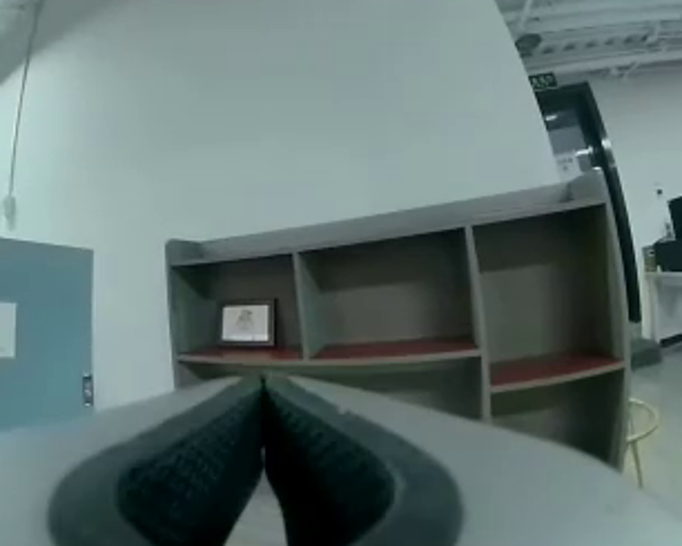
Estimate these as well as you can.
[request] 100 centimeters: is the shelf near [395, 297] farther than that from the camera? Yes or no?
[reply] No
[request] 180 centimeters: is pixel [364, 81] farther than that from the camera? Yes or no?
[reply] No
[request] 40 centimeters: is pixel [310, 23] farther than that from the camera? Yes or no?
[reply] Yes
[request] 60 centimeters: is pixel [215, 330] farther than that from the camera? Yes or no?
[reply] Yes
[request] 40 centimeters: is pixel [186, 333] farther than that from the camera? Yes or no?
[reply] Yes
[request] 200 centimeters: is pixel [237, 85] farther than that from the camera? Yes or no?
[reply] No
